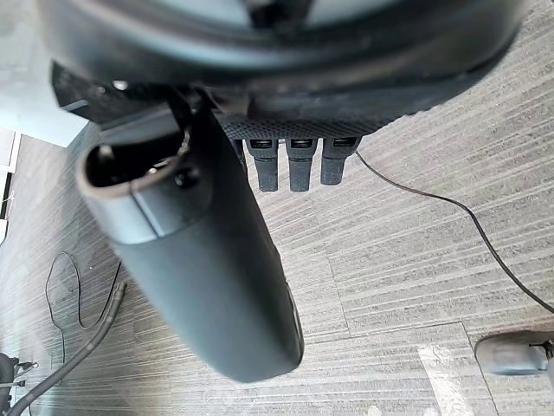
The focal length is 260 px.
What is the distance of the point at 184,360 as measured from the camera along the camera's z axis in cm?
102.0

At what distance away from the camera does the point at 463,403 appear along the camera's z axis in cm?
51.3

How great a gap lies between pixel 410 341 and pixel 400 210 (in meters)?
0.30

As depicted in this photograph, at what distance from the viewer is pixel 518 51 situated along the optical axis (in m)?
0.55

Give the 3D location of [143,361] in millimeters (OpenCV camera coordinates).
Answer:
(-637, 685, 1184)

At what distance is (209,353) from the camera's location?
0.07 meters

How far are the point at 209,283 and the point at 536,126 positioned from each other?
720 mm

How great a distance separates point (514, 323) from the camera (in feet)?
1.60

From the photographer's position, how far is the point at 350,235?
0.71 m

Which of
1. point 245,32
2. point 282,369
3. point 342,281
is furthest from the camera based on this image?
point 342,281

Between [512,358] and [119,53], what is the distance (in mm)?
684

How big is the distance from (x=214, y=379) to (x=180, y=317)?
1041 millimetres

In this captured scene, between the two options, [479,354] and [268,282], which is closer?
[268,282]

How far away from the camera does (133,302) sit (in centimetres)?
131.2

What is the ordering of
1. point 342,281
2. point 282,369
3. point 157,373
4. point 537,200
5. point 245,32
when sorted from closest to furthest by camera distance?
point 245,32, point 282,369, point 537,200, point 342,281, point 157,373

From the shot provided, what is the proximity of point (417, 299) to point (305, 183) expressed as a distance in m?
0.56

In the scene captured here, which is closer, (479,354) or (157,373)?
(479,354)

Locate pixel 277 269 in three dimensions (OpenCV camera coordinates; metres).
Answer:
(-0.002, 0.018, 0.079)

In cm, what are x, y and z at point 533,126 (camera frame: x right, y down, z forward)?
(50.5, -17.0, 51.9)

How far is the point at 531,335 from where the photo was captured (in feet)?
1.52

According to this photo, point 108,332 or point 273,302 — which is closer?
point 273,302

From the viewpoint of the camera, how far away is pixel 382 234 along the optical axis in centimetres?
66.1

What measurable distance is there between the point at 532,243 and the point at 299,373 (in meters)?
0.63
